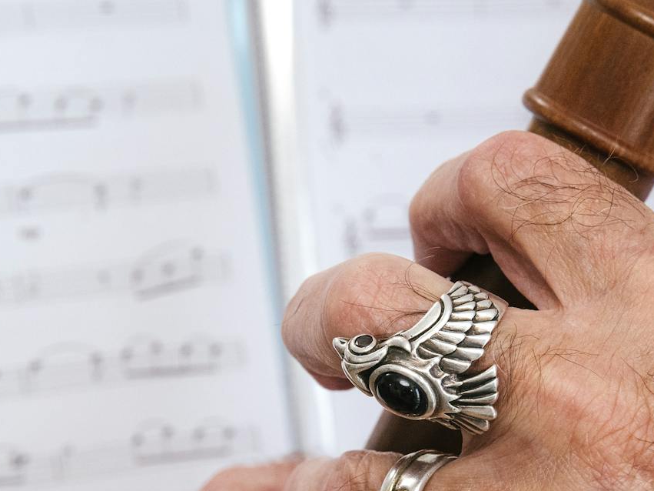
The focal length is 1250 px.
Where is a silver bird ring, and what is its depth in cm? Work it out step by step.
Location: (431, 363)
Endpoints: (352, 382), (490, 339)
Span in the image = √((490 - 352)² + (382 - 339)²) = 145 px
True span ≈ 2.5 cm
Distance from the camera = focal length × true span / span in the image = 1250 × 2.5 / 145 = 21.6 cm
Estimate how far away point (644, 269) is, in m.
0.223
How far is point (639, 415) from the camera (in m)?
0.219
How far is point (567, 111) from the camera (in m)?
0.238
